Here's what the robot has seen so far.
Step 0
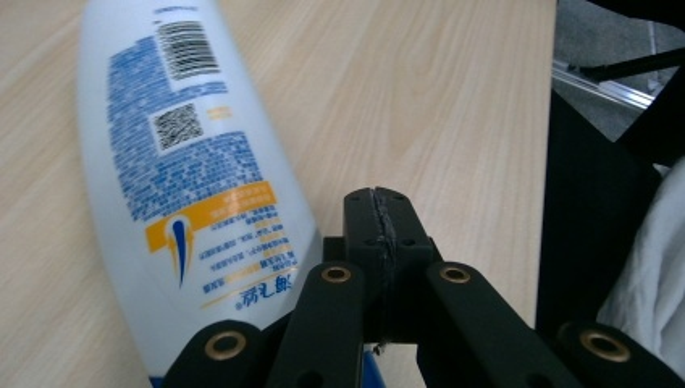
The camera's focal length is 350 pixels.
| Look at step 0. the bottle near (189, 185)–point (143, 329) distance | 0.045 m |
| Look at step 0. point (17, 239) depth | 0.115 m |
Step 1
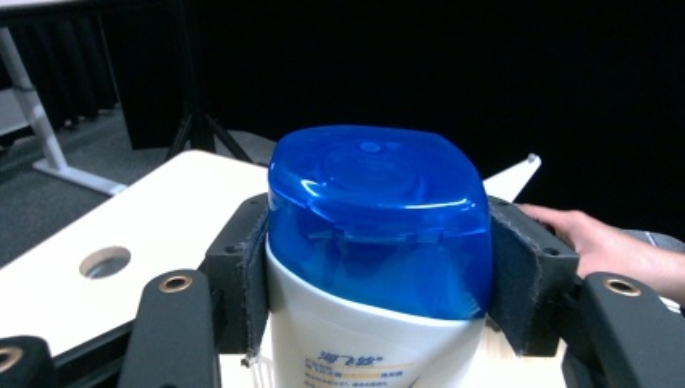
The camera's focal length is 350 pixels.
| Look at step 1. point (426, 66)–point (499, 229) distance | 1.148 m |
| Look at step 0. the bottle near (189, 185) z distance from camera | 0.106 m |
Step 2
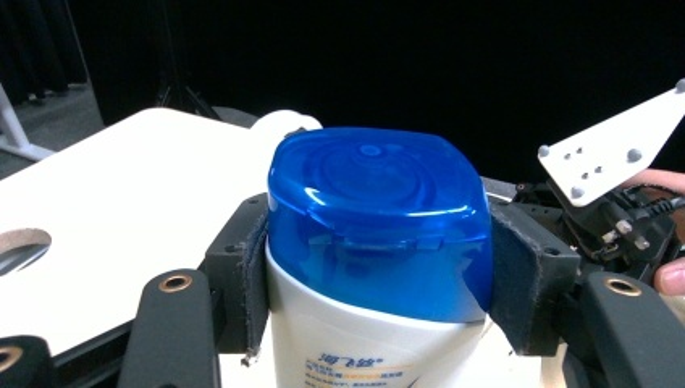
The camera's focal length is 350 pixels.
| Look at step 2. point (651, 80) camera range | 0.836 m |
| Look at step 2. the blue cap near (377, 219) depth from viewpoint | 0.067 m |
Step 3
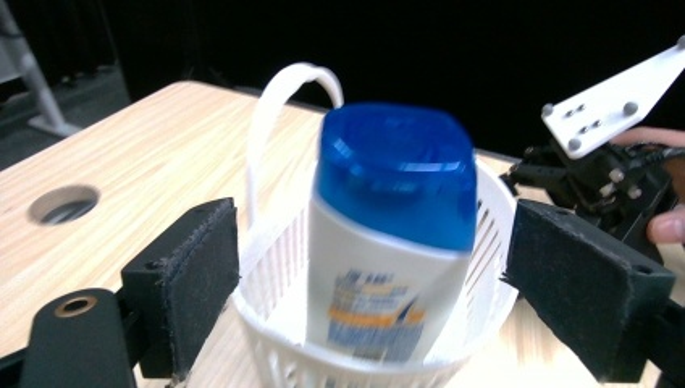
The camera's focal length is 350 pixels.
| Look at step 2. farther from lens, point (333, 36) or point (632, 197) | Point (333, 36) |
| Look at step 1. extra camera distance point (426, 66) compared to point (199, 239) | 0.704 m |
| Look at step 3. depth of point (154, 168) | 0.335 m |
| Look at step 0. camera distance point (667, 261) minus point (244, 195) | 0.106 m |
